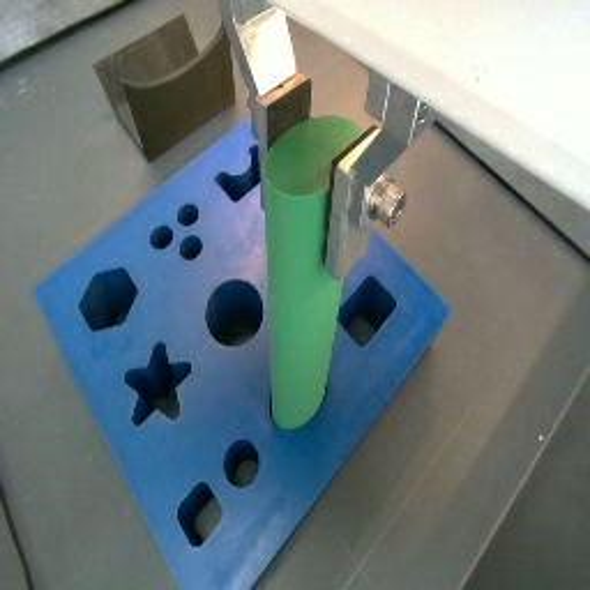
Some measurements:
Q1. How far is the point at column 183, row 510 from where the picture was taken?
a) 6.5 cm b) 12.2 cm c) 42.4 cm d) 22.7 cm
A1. d)

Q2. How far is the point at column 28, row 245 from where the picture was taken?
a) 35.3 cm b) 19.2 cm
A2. a)

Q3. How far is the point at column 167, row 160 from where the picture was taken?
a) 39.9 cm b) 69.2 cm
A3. a)

